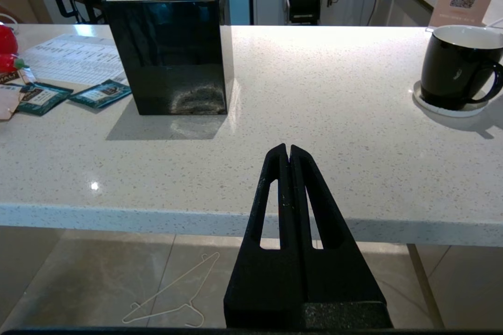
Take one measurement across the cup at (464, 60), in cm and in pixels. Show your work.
True size ≈ 12.1 cm
Opposite edges: (460, 108), (468, 26)
Size in the image = sqrt((468 - 460)^2 + (108 - 26)^2) = 82 px
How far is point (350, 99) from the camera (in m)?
0.493
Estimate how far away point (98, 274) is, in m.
1.292
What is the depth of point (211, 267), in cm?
131.1
